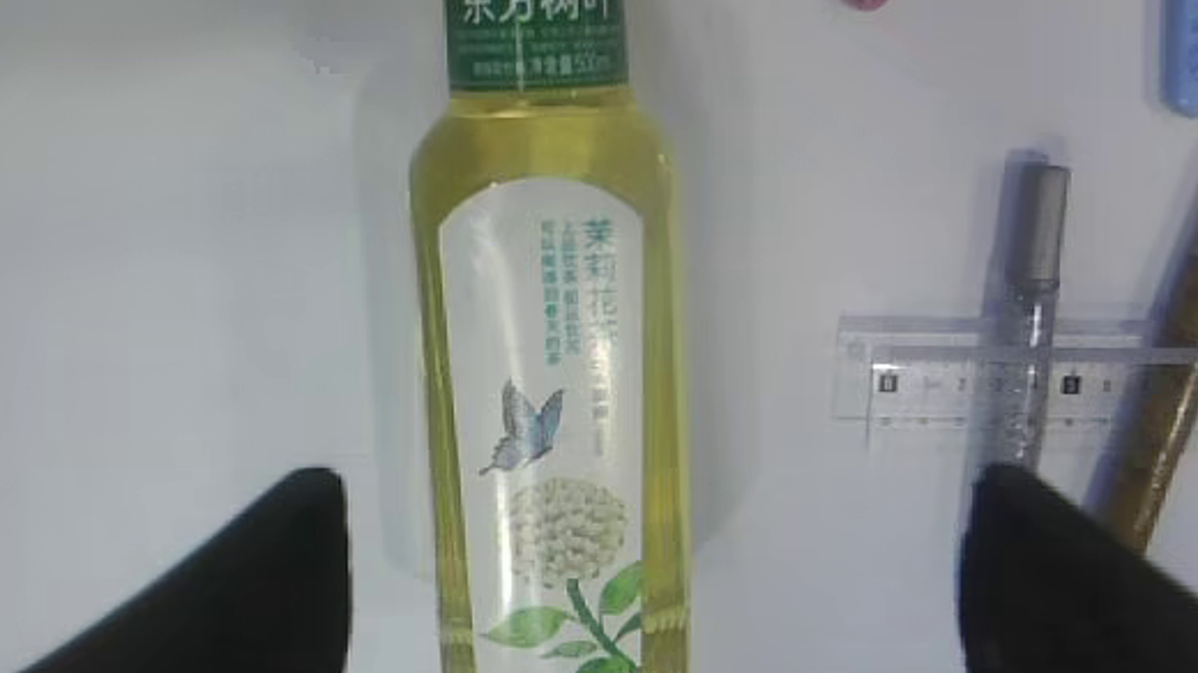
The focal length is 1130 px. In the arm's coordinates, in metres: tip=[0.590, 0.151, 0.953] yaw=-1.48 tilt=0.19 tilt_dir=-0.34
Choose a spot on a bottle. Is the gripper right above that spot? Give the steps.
Bottle: pixel (540, 180)
Going straight down, the gripper lands at: (605, 283)
Offset right in the image: about -0.013 m
Offset up in the image: about 0.022 m
Image right, in the arm's axes = (cos(yaw), sin(yaw)) = (cos(-1.48), sin(-1.48)) = (0.091, -0.996)
Image up, in the arm's axes = (-sin(yaw), cos(yaw)) = (0.996, 0.091)
Move = offset right * image right + offset up * image up = -0.013 * (0.091, -0.996) + 0.022 * (0.996, 0.091) = (0.021, 0.015) m
Goal = tip + move = (0.590, 0.151) + (0.021, 0.015) = (0.611, 0.166) m
Distance to move = sqrt(0.021^2 + 0.015^2) = 0.026 m
Lined up (within 0.02 m)? 0.026 >= 0.02, so no
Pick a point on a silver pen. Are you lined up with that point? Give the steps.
Silver pen: pixel (1017, 381)
Going straight down, the gripper lands at: (605, 283)
Offset right in the image: about 0.115 m
Offset up in the image: about -0.041 m
Image right, in the arm's axes = (cos(yaw), sin(yaw)) = (cos(-1.48), sin(-1.48)) = (0.091, -0.996)
Image up, in the arm's axes = (-sin(yaw), cos(yaw)) = (0.996, 0.091)
Move = offset right * image right + offset up * image up = 0.115 * (0.091, -0.996) + (-0.041) * (0.996, 0.091) = (-0.030, -0.118) m
Goal = tip + move = (0.590, 0.151) + (-0.030, -0.118) = (0.560, 0.033) m
Distance to move = sqrt((-0.030)^2 + (-0.118)^2) = 0.122 m
Lined up (within 0.02 m)? 0.122 >= 0.02, so no
